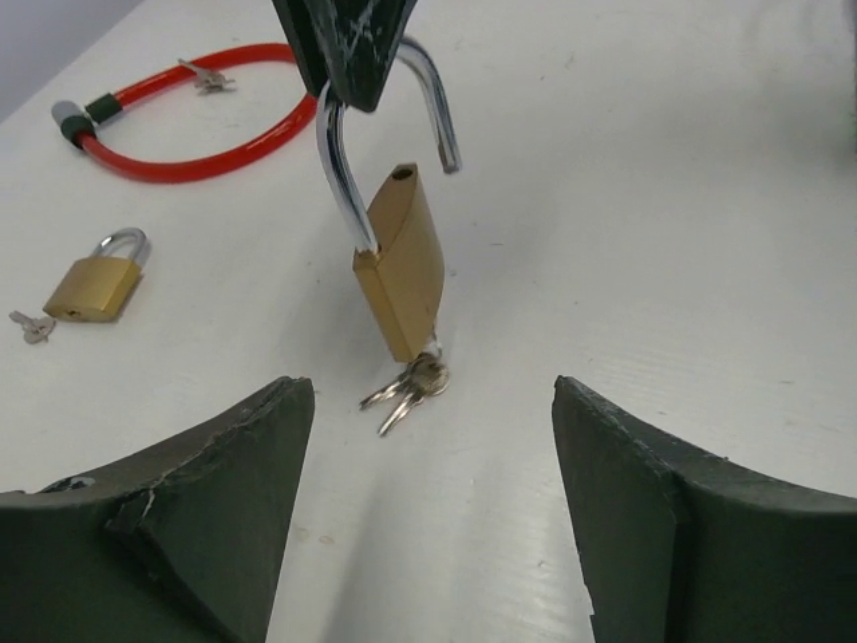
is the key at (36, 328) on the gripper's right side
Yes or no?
No.
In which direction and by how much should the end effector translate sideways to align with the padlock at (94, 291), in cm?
Left: 20.5 cm.
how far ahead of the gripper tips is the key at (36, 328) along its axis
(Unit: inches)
4.8 in.
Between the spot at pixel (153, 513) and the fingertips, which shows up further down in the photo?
The spot at pixel (153, 513).
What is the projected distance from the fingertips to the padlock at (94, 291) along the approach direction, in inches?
5.3 in.
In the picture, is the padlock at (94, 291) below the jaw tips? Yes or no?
No.
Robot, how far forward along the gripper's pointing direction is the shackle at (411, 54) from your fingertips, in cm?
8.6 cm.
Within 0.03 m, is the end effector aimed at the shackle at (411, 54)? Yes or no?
No.
